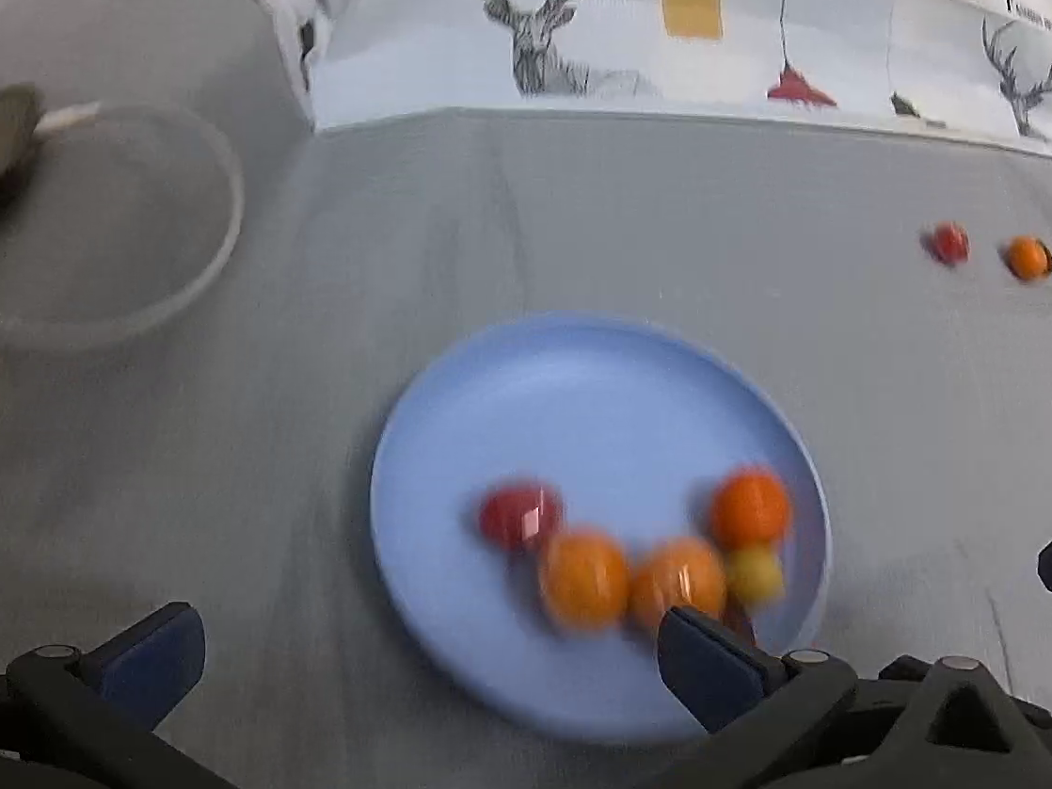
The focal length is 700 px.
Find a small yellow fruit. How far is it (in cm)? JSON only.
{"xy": [754, 573], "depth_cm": 26.4}
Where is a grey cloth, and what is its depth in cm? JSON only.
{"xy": [598, 218], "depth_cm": 42.6}
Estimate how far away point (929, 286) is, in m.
0.401
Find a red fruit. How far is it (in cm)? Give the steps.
Location: (520, 515)
Edge pixels: (476, 525), (562, 510)
Size in the image = √((562 − 476)² + (525 − 510)²) = 87 px
Physical size ≈ 3.5 cm
Depth = focal length × physical size ÷ size in the image = 700 × 3.5 ÷ 87 = 28.2 cm
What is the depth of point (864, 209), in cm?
44.8
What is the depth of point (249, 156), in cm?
35.8
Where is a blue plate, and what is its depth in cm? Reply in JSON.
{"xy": [580, 397], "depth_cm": 33.0}
